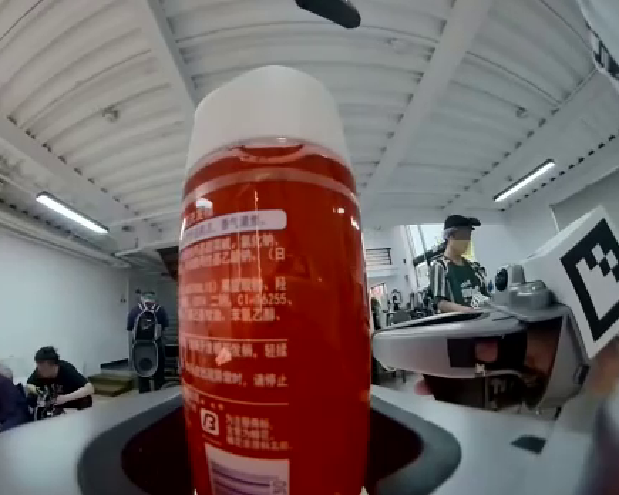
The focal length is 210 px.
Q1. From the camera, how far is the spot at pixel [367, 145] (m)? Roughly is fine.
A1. 2.4 m

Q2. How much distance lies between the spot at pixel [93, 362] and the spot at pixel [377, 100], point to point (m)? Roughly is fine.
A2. 5.8 m

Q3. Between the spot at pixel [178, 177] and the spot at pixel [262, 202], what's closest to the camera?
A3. the spot at pixel [262, 202]

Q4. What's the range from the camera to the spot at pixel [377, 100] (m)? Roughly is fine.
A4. 1.8 m

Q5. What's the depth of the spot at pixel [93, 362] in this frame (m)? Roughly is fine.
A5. 2.4 m

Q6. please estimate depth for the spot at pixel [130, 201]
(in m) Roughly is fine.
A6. 2.4 m

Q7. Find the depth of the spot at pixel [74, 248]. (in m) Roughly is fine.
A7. 2.4 m

